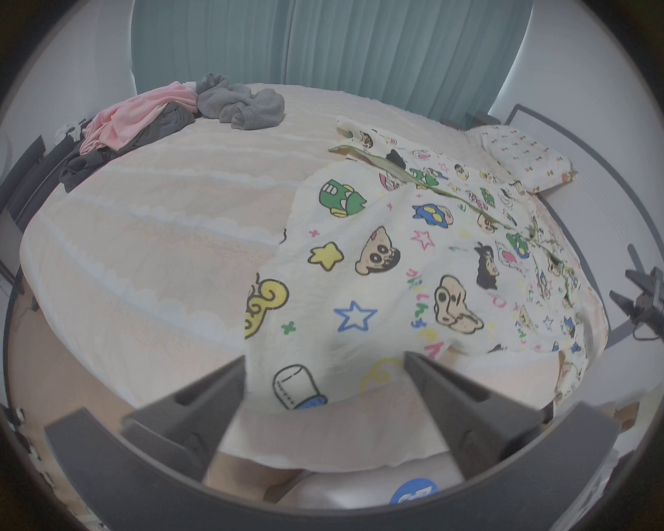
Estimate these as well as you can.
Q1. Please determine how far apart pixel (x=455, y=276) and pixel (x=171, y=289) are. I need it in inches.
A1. Roughly 8.6 in

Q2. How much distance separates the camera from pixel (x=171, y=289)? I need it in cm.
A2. Roughly 9.8 cm

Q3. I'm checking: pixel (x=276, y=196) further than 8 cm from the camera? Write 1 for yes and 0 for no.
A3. 1

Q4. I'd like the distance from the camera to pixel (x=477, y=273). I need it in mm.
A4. Roughly 139 mm

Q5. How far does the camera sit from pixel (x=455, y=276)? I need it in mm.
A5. Roughly 132 mm

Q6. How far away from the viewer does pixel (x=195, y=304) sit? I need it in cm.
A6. Roughly 9.7 cm

